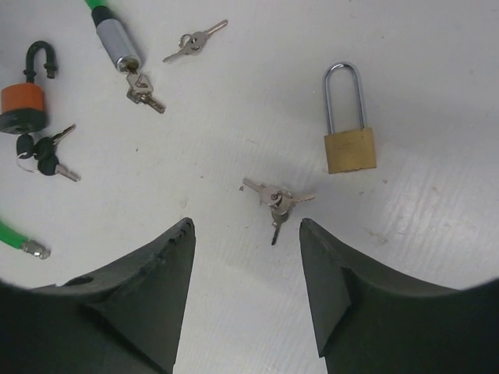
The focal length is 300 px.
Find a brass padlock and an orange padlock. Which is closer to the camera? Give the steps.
Brass padlock: pixel (351, 152), depth ≈ 19.3 cm
Orange padlock: pixel (23, 116), depth ≈ 28.0 cm
Comparison: 19.3 < 28.0
Answer: brass padlock
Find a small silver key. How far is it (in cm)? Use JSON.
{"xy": [191, 43], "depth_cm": 23.5}
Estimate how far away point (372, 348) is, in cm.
6.7
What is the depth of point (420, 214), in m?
0.192
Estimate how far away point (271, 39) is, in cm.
21.8
